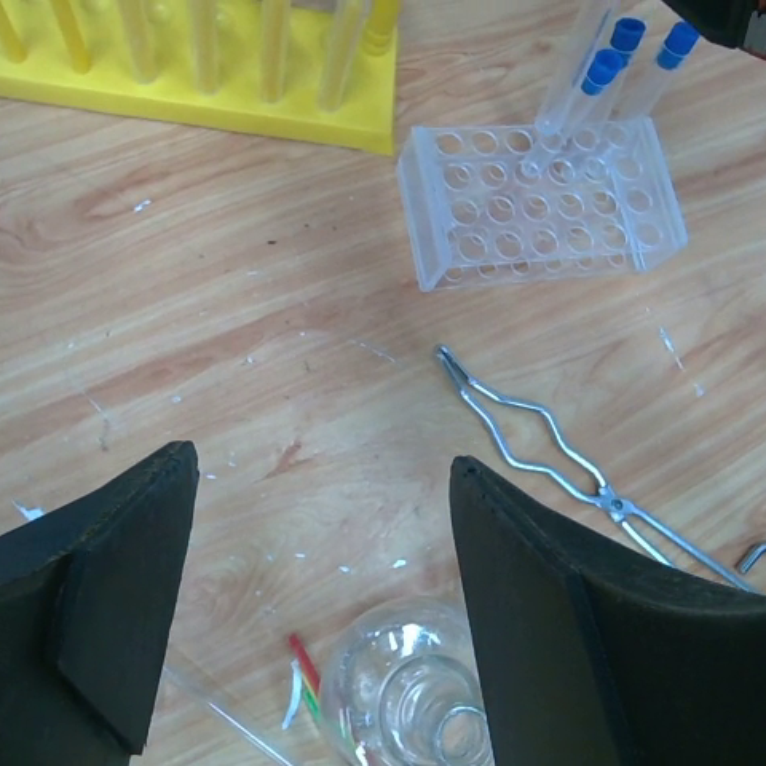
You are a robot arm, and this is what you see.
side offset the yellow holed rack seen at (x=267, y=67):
0.032 m to the left.
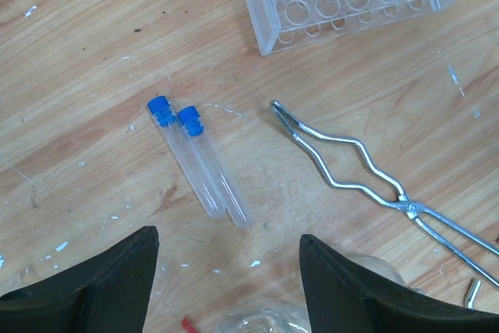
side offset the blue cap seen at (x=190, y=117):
0.025 m to the left.
